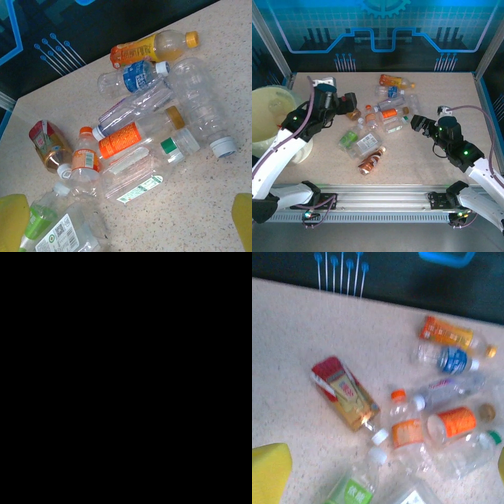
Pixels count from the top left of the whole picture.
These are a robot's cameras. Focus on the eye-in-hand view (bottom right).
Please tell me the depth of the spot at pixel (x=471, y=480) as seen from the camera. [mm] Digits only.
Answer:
402
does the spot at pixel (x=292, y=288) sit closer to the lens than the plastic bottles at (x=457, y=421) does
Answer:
no
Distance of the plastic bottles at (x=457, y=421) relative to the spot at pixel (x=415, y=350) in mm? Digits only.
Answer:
190
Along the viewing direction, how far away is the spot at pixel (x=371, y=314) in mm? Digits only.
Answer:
561
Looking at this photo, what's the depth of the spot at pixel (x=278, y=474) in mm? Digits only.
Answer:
88
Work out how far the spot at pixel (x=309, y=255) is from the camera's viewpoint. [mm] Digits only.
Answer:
500
